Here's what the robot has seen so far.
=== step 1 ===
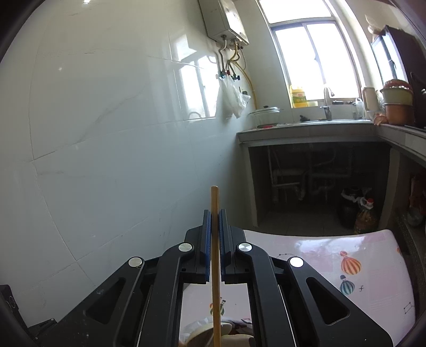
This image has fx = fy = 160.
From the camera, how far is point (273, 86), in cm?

129.9 centimetres

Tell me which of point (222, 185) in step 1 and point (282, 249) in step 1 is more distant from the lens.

point (222, 185) in step 1

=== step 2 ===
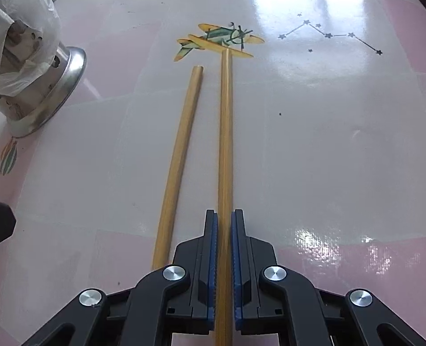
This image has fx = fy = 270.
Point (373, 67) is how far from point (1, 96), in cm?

29.5 centimetres

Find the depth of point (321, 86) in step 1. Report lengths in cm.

114.9 centimetres

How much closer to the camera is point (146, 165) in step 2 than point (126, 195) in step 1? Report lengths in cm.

29.4 centimetres

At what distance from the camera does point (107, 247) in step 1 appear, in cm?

37.8 centimetres

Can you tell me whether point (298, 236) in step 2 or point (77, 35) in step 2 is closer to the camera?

point (298, 236) in step 2

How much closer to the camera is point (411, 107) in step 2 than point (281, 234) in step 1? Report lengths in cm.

98.8 centimetres

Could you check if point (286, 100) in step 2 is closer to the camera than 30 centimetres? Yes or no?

yes

